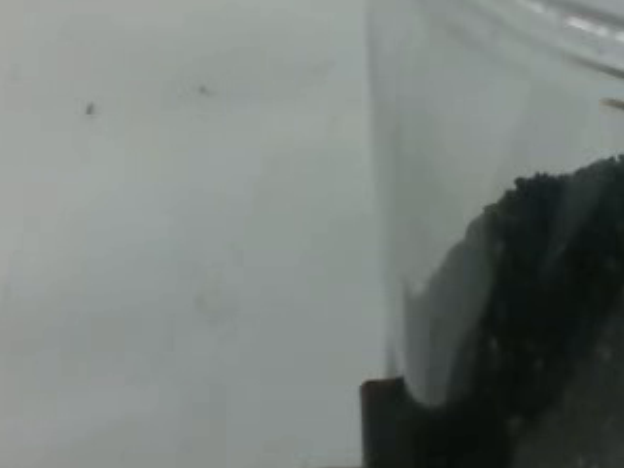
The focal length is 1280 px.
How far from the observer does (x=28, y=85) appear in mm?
347

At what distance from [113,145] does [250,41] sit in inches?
1.86

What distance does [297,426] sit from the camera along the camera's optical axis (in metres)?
0.280

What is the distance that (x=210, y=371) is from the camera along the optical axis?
291mm

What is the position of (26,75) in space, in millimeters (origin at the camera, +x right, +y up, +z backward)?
(-77, 43, -349)

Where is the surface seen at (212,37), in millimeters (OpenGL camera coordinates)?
(-27, 54, -348)

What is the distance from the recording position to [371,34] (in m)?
0.340

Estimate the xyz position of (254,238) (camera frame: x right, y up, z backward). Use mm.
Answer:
(-14, -1, -310)

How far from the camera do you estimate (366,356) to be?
11.32 inches

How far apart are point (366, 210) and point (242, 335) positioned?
4.4cm

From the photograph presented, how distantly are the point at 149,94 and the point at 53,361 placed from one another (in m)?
0.080

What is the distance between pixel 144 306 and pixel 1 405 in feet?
0.127

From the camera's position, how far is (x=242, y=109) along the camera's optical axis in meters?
0.333

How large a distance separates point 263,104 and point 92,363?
0.270ft

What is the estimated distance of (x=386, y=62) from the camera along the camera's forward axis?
1.074 feet

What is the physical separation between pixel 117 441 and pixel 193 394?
19 millimetres

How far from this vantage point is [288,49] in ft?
1.123

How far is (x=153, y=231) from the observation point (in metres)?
0.315
